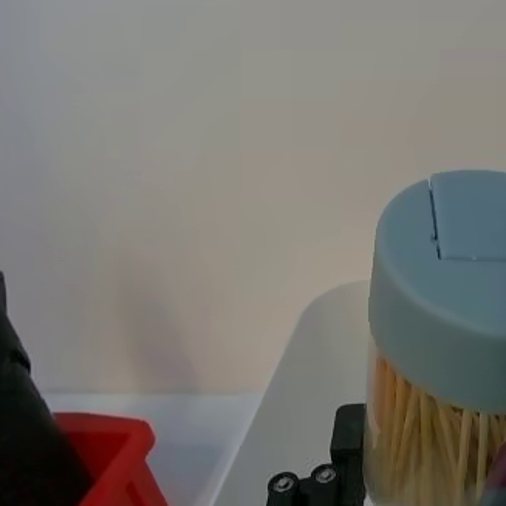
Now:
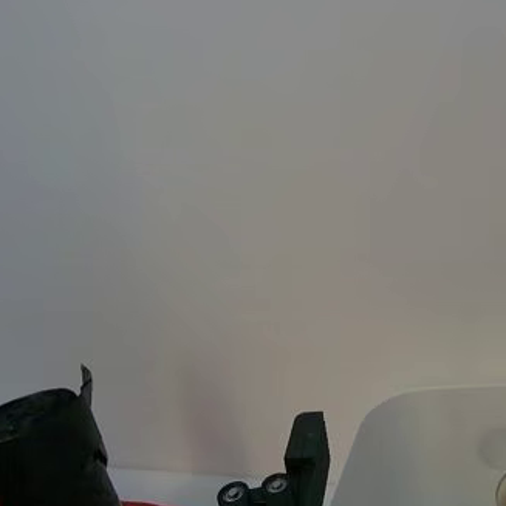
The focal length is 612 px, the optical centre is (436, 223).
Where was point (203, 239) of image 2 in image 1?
[123, 135]
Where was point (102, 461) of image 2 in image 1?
[24, 365]
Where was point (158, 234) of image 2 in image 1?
[73, 133]
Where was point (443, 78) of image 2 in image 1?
out of view
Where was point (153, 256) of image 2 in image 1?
[71, 158]
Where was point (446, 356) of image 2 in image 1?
hidden
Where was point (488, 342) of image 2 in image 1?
hidden
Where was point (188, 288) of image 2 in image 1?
[112, 192]
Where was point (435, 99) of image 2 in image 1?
out of view
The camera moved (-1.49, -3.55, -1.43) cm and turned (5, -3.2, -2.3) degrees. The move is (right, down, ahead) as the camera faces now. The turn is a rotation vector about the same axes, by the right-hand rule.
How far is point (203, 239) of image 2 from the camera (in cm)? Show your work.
In image 1: (123, 135)
Lens distortion: small
Without the rotation = (123, 135) rotated by (-5, 3.2, 2.3) degrees = (170, 179)
Parallax in y = 179 - 239 = -60 px
Pixels from centre = 179 - 223 = -44 px
Depth = (focal length * move down - pixels from centre * move ahead) / parallax = (612 * (-3.55) - (-44) * (-1.43)) / (-60) = (-2172.6 - 62.92) / (-60) = -2235.52 / (-60) = 37.3 cm
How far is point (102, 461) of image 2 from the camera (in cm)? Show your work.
In image 1: (24, 365)
Lens distortion: too large to triangulate
Depth ≈ 30.8 cm
